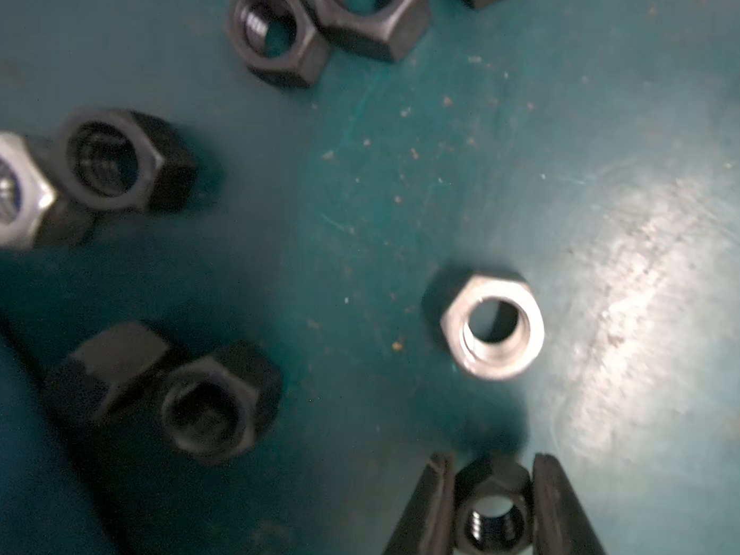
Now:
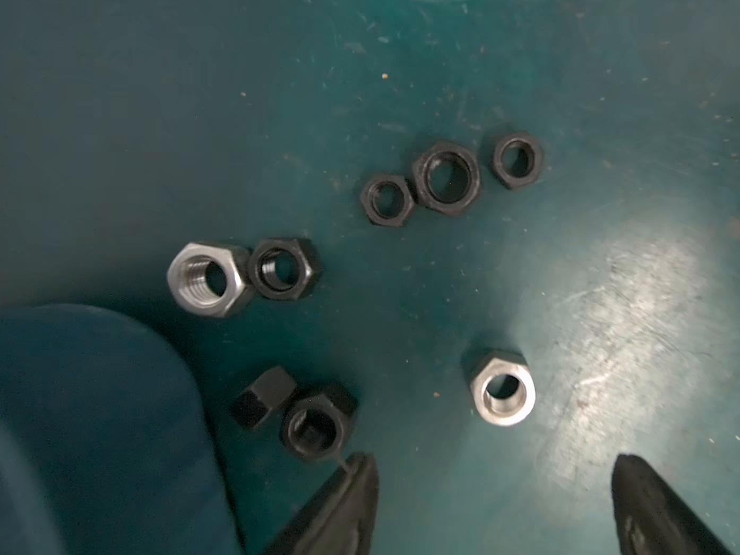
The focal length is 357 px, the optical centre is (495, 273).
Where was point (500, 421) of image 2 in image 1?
[493, 373]
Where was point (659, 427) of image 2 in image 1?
[729, 363]
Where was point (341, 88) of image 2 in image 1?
out of view
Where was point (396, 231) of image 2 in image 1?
[302, 93]
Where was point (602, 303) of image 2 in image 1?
[634, 183]
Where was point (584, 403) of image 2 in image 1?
[618, 339]
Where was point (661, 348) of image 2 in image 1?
[726, 245]
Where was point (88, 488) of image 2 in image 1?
out of view
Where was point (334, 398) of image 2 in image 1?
[231, 363]
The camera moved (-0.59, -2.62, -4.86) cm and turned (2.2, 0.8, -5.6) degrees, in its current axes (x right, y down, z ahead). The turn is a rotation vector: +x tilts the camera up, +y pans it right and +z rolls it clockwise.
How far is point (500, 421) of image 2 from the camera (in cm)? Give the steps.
Match in image 1: (493, 373)
Lens distortion: small, but non-square pixels can throw off triangulation
Depth by eye ≈ 13.6 cm
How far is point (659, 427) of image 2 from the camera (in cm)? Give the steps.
Match in image 1: (729, 363)
Lens distortion: small, but non-square pixels can throw off triangulation
Depth by eye ≈ 15.3 cm
